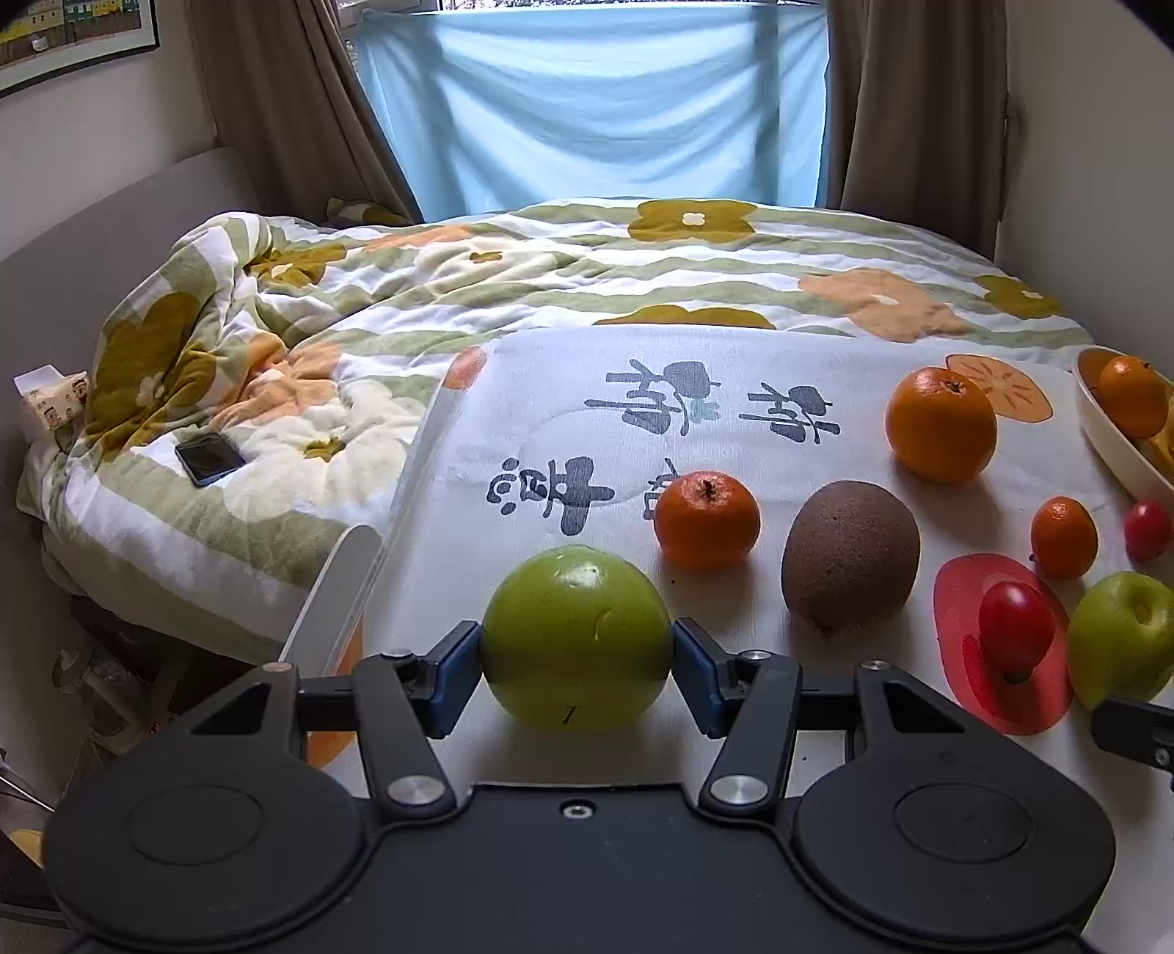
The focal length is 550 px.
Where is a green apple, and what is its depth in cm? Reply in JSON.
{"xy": [577, 643], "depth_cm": 12.6}
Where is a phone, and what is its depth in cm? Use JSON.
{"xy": [210, 455], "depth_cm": 62.2}
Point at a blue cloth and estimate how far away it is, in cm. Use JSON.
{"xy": [511, 107], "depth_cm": 121.6}
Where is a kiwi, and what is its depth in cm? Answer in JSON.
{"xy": [853, 541], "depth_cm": 16.3}
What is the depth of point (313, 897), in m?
0.040
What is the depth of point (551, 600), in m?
0.130
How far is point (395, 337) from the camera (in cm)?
80.3
